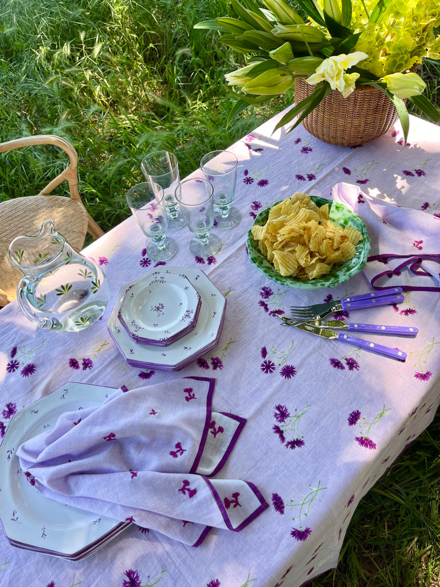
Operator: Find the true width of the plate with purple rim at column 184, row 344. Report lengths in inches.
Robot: Somewhere near 7.3 inches.
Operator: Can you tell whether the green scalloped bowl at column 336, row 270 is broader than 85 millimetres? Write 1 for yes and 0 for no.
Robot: 1
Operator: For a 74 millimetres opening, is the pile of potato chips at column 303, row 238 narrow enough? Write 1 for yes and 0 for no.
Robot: 0
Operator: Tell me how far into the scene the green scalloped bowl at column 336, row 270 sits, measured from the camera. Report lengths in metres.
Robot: Close to 1.073 metres.
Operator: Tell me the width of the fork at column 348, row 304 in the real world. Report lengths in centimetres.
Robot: Just about 2.0 centimetres.
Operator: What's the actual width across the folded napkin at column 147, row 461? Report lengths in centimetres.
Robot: Around 20.1 centimetres, I'd say.
